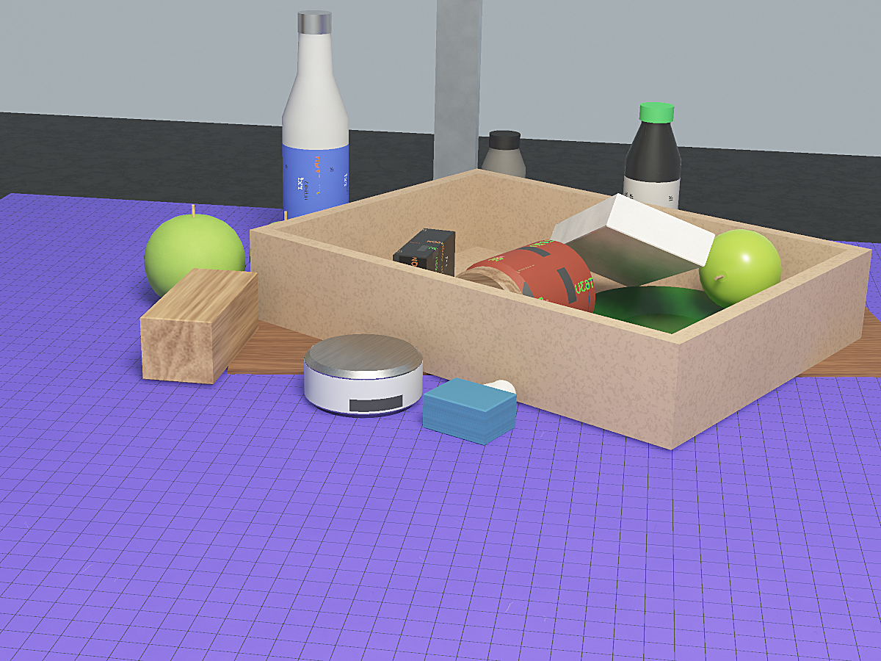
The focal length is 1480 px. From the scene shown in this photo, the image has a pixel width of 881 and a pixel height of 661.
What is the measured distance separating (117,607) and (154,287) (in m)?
0.481

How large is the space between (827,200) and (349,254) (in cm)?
405.5

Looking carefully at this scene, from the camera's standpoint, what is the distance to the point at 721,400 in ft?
3.374

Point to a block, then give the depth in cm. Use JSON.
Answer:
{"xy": [469, 410], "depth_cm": 99.0}

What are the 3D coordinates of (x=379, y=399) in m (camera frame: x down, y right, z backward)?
(0.048, -0.042, -1.026)

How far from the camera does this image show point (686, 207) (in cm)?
480.6

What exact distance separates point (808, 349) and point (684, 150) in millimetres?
4594

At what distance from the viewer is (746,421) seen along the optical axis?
40.98 inches

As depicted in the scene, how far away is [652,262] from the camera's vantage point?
1.157m

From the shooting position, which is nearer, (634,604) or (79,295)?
(634,604)

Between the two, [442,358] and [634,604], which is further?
[442,358]

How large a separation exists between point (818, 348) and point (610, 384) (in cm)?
22.6

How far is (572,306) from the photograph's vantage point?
1124 mm

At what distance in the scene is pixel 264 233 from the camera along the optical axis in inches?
46.72

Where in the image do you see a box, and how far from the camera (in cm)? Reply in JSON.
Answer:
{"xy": [633, 241], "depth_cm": 111.7}

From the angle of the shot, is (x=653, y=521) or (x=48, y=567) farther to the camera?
(x=653, y=521)

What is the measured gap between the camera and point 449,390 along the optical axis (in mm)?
1015

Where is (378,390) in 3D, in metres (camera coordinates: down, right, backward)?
(0.041, -0.043, -1.023)

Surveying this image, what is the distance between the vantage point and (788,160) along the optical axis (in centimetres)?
549.2
